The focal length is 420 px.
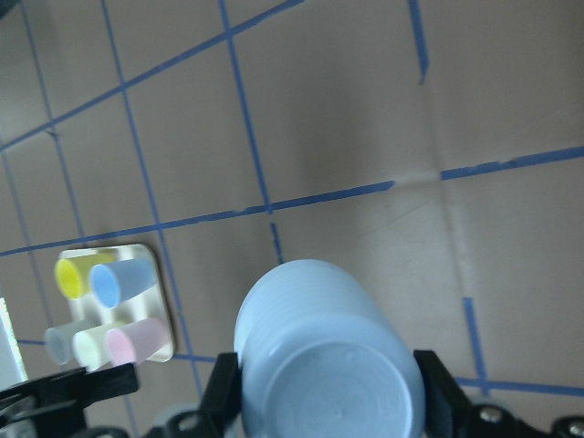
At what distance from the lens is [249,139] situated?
58.5cm

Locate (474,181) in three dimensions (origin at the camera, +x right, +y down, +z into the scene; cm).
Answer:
(18.7, -3.9, 43.8)

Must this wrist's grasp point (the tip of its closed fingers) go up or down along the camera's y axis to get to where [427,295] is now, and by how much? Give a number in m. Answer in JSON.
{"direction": "down", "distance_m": 0.030}

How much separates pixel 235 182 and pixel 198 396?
0.40m

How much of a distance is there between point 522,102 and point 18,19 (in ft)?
3.02

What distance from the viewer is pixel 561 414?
0.43 meters

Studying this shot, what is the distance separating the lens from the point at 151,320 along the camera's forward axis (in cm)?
75.9

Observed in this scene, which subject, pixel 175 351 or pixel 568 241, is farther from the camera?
pixel 175 351

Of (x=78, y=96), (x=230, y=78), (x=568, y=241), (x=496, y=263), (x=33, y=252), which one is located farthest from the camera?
(x=33, y=252)

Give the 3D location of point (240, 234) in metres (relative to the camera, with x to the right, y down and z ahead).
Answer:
(-0.079, 0.022, 0.626)

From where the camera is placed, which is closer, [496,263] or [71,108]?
[496,263]

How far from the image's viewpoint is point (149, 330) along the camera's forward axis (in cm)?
73.3

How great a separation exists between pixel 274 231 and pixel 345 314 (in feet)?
1.51

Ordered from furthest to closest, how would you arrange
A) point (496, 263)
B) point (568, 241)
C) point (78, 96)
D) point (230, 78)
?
point (78, 96) → point (230, 78) → point (496, 263) → point (568, 241)

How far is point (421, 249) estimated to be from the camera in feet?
1.58

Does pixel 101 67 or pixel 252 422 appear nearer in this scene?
pixel 252 422

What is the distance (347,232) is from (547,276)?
0.22m

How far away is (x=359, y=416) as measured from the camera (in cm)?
13.1

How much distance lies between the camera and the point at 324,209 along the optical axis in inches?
21.32

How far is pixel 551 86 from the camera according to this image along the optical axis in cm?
38.8

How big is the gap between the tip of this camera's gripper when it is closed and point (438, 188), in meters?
0.34

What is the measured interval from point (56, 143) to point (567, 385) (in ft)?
3.01

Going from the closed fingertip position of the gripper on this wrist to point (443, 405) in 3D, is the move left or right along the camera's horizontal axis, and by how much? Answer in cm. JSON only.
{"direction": "right", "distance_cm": 3.1}

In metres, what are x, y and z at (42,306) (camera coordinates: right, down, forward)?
(-0.602, 0.209, 1.014)

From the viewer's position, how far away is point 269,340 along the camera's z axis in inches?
5.28

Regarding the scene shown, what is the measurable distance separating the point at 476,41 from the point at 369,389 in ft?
1.30

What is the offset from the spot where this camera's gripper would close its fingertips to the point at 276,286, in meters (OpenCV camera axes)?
(-0.019, -0.030, 0.012)
